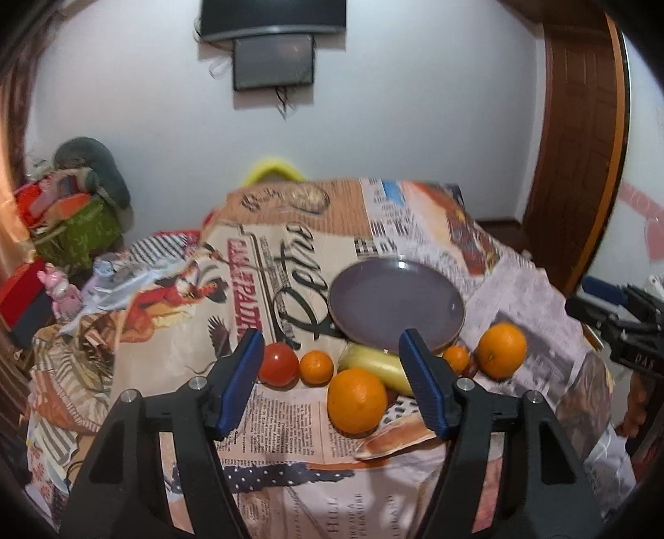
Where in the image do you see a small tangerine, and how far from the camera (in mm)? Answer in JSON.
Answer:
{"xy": [316, 366], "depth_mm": 252}

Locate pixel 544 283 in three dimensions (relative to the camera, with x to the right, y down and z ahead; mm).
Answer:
(432, 34, 386)

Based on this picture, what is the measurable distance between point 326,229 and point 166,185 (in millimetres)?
1160

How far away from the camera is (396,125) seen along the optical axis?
1.28m

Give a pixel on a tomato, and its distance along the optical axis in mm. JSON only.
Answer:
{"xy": [279, 365], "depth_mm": 244}

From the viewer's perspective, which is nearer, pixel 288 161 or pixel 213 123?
pixel 213 123

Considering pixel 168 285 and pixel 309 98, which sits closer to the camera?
pixel 168 285

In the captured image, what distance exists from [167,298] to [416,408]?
33.8 cm

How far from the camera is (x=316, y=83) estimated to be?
106.5cm

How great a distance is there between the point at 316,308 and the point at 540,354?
338 mm

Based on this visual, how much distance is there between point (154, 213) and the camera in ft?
3.97

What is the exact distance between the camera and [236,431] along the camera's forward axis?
0.20m

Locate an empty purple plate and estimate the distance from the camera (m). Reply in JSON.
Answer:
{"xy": [394, 304], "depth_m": 0.355}

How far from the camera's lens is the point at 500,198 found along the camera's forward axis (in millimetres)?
1784

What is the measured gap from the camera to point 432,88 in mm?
1174

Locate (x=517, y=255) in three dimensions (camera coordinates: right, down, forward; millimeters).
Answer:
(412, -27, 461)

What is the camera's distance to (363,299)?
1.187 ft

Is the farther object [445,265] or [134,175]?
[134,175]

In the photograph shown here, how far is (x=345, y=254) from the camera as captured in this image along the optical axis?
0.48 metres

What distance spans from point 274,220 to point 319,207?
0.13 meters
